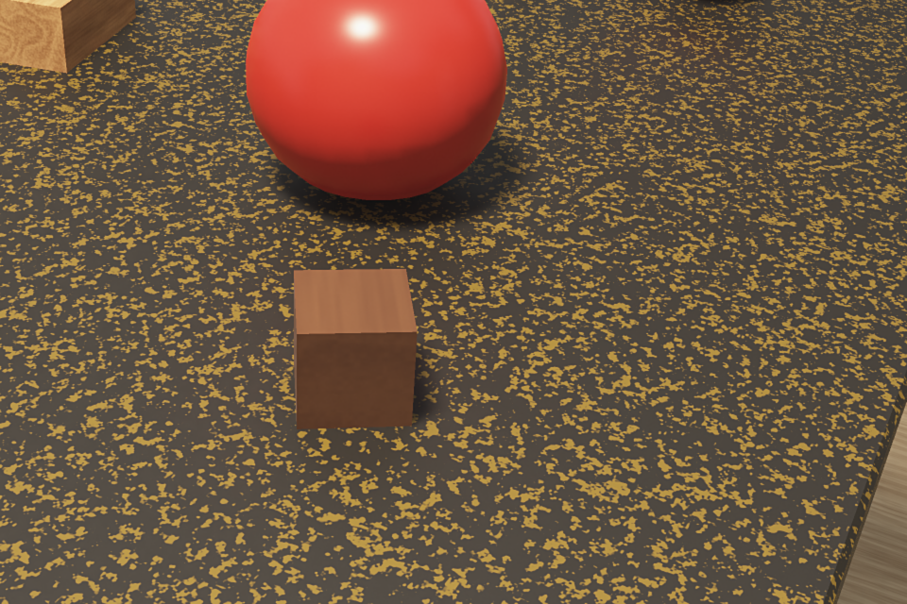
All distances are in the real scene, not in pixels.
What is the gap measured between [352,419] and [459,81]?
0.117 meters

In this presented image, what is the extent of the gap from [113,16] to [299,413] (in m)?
0.269

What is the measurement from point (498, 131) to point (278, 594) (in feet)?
0.800

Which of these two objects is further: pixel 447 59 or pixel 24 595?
pixel 447 59

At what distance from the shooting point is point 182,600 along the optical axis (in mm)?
293

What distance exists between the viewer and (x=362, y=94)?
15.69 inches

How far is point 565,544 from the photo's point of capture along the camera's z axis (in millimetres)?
315

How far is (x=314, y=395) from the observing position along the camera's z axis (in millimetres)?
339

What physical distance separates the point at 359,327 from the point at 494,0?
0.315 m

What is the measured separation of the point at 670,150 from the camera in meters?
0.493

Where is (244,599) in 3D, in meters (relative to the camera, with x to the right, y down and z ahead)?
(-0.045, 0.065, 0.294)

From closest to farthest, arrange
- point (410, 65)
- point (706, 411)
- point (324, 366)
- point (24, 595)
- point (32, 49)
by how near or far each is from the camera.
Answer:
1. point (24, 595)
2. point (324, 366)
3. point (706, 411)
4. point (410, 65)
5. point (32, 49)

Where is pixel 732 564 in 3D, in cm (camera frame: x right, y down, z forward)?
(6.4, 6.1, 31.3)

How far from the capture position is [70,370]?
14.15 inches

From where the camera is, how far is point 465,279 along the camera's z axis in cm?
41.0

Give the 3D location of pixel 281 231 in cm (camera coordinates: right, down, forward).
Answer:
(-5.4, -2.2, 42.7)

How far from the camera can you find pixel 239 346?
0.373 metres

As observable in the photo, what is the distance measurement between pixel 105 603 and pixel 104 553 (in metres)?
0.015

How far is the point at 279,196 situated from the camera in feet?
1.463

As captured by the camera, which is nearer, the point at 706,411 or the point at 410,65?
the point at 706,411

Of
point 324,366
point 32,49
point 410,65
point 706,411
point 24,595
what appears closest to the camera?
point 24,595

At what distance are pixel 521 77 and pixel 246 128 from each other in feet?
0.387
